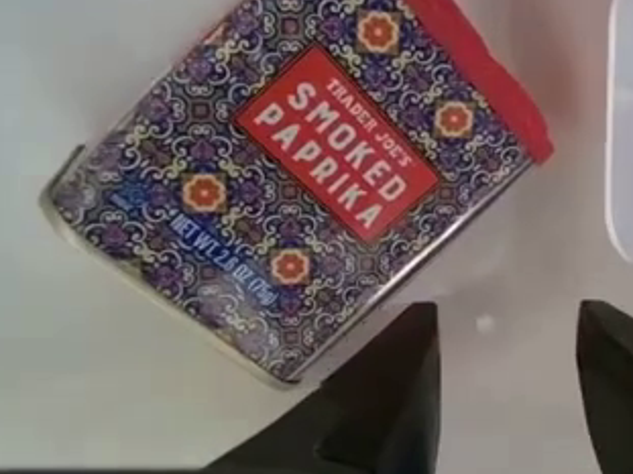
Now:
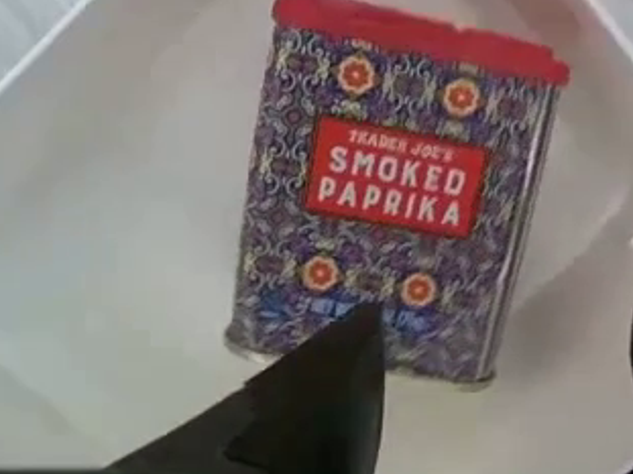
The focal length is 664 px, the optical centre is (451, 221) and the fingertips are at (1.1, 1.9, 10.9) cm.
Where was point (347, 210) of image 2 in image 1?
[274, 149]
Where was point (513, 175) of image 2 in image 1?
[446, 216]
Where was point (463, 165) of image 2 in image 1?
[410, 178]
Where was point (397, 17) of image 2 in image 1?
[454, 9]
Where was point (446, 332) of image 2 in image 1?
[290, 320]
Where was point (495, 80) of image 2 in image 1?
[492, 125]
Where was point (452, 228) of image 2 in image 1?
[361, 228]
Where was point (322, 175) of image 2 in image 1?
[274, 101]
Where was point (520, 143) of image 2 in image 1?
[472, 192]
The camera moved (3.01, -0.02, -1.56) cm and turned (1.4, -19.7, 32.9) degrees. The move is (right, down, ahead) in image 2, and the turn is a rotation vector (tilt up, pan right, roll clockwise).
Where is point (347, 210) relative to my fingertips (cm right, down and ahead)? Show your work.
In image 1: (274, 149)
Lens distortion: small
With the camera's turn undone = (274, 149) rotated by (-1.4, 19.7, -32.9) degrees = (489, 208)
Parallax in x = 489 - 347 = 142 px
Pixels from centre = 489 - 451 = 38 px
Depth = (focal length * move right - pixels from centre * move ahead) / parallax = (664 * 3.01 - 38 * (-1.56)) / 142 = (1998.64 - (-59.28)) / 142 = 2057.92 / 142 = 14.5 cm
Right of the camera = (x - centre x) * depth / focal length = (347 - 451) * 14.5 / 664 = -2.3 cm
Down from the camera = (y - centre y) * depth / focal length = (210 - 221) * 14.5 / 664 = -0.2 cm
From the fingertips = (right, down, depth) - fingertips = (-2.3, -0.2, 14.5) - (1.1, 1.9, 10.9) = (-3.4, -2.1, 3.6) cm
Would the fingertips close on that exact spot? no
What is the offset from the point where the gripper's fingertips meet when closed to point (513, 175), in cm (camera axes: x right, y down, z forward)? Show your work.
In image 1: (446, 216)
Lens distortion: small
With the camera's turn undone = (446, 216) rotated by (-1.4, 19.7, -32.9) degrees = (672, 169)
Parallax in x = 672 - 513 = 159 px
Pixels from centre = 672 - 451 = 221 px
Depth = (focal length * move right - pixels from centre * move ahead) / parallax = (664 * 3.01 - 221 * (-1.56)) / 159 = (1998.64 - (-344.76)) / 159 = 2343.4 / 159 = 14.7 cm
Right of the camera = (x - centre x) * depth / focal length = (513 - 451) * 14.7 / 664 = 1.4 cm
Down from the camera = (y - centre y) * depth / focal length = (175 - 221) * 14.7 / 664 = -1.0 cm
From the fingertips = (right, down, depth) - fingertips = (1.4, -1.0, 14.7) - (1.1, 1.9, 10.9) = (0.3, -2.9, 3.8) cm
Would the fingertips close on that exact spot? no
